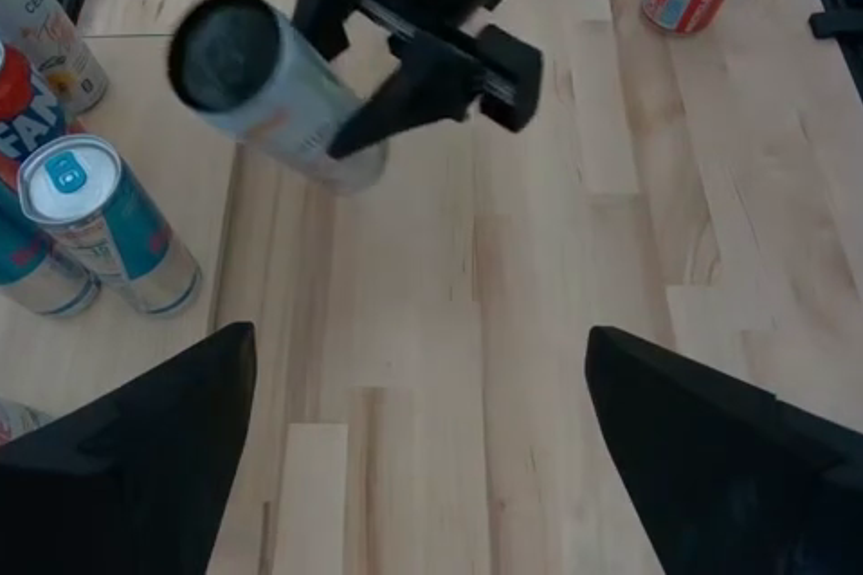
the white can @ (258, 85) breadth (centimeters): 5
depth of the white can @ (258, 85) (centimeters): 24
